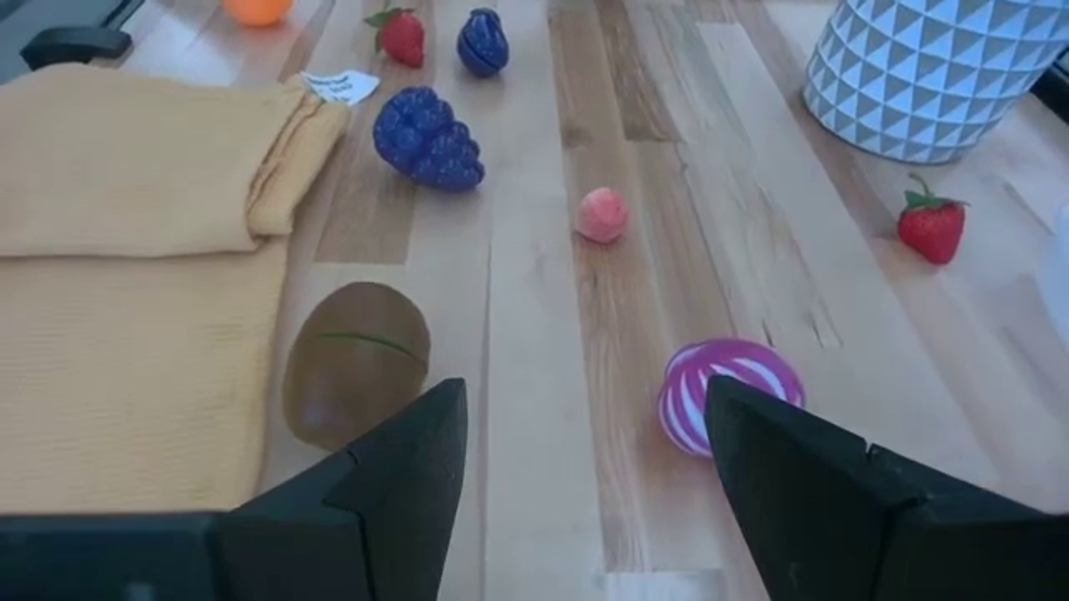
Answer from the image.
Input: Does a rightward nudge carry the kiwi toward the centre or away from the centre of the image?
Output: toward the centre
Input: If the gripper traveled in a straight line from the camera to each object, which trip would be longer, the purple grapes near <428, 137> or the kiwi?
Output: the purple grapes
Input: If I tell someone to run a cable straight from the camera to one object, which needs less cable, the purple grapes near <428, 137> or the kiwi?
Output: the kiwi
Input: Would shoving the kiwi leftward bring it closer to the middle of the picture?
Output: no
